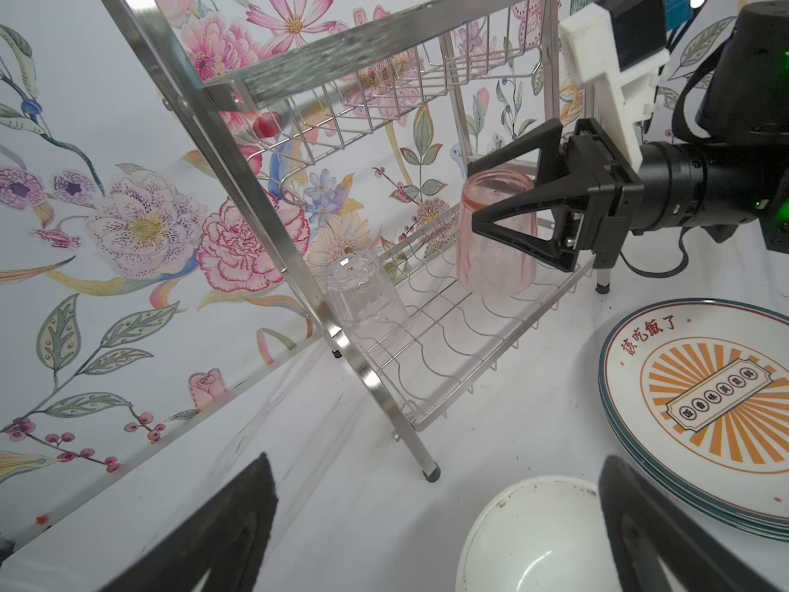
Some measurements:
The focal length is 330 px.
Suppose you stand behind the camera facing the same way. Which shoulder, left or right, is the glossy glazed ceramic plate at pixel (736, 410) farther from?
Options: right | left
left
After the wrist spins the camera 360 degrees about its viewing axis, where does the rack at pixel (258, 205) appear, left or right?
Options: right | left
left
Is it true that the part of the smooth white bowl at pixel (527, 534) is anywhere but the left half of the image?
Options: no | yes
yes
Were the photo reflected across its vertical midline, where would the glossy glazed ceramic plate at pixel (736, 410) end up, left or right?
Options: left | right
left
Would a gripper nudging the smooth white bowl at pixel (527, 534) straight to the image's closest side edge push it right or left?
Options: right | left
right
